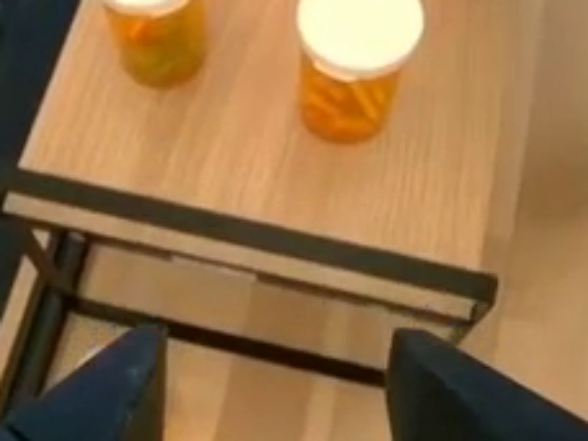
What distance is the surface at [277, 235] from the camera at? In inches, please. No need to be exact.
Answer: About 13 inches.
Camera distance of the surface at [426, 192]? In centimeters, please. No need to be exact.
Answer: 36 centimeters or so.
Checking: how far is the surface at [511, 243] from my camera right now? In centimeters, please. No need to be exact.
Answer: The depth is 51 centimeters.
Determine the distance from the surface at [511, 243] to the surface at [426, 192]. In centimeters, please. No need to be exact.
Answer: Approximately 17 centimeters.
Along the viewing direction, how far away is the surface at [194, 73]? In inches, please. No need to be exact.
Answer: It's roughly 15 inches from the lens.
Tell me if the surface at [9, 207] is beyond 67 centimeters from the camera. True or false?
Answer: False
